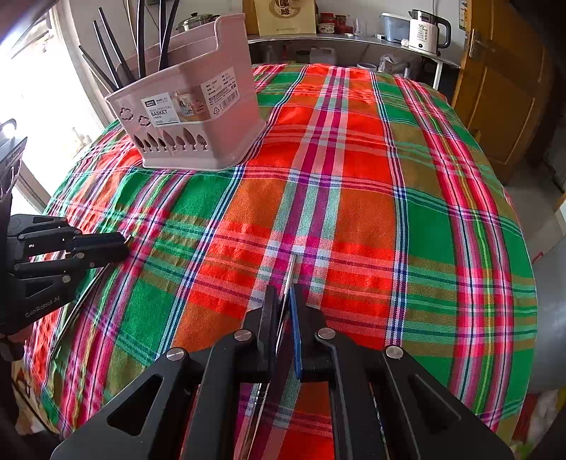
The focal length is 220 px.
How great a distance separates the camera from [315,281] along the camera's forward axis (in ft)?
0.419

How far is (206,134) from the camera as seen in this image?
0.536ft

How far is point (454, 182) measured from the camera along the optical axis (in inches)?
6.05

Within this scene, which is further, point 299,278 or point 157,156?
point 157,156

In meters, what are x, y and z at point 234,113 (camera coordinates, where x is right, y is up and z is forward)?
(-0.042, 0.111, 0.170)

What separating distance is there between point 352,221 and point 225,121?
0.132 metres

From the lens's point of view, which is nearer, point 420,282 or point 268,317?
point 268,317

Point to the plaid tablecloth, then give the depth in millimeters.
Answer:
(353,184), 161 millimeters

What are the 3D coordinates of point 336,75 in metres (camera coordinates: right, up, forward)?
(0.104, 0.308, 0.319)

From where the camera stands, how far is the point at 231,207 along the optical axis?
0.166 metres

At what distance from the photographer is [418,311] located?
4.24 inches

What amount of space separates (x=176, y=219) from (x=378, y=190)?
0.545ft

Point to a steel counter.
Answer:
(318, 36)

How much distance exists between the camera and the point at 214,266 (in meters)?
0.141

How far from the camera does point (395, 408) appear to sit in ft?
0.142

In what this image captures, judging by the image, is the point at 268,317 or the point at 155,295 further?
the point at 155,295

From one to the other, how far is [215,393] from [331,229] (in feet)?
0.393

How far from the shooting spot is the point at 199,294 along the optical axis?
0.133 metres

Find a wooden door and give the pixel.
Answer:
(502,88)

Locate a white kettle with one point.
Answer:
[428,32]

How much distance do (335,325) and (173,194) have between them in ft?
0.575
